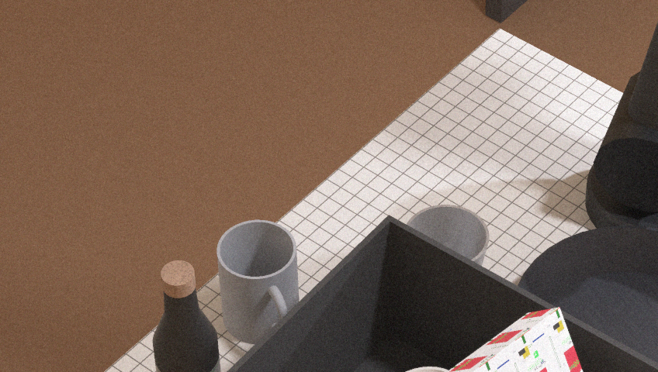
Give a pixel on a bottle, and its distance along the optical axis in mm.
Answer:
(184, 325), 1926 mm

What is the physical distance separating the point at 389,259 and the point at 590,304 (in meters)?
0.235

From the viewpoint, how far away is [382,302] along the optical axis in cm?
208.9

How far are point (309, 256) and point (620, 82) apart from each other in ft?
4.912

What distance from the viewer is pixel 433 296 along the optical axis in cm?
204.7

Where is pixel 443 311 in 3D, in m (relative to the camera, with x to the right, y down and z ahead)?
(0.110, 0.121, 2.052)

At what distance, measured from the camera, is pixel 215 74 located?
143.26 inches

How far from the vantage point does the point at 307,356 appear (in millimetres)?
2004

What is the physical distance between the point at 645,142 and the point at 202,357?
1.646ft

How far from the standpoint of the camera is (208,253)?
3354 millimetres

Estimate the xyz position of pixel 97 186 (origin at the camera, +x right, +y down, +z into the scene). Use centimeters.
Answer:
(-37.6, 0.1, 346.1)

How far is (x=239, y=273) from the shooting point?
2.162 m

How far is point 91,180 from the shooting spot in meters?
3.471

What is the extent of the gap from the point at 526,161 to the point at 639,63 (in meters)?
1.378

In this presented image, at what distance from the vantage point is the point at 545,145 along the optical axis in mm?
2322

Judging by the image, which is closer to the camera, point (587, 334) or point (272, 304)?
point (587, 334)
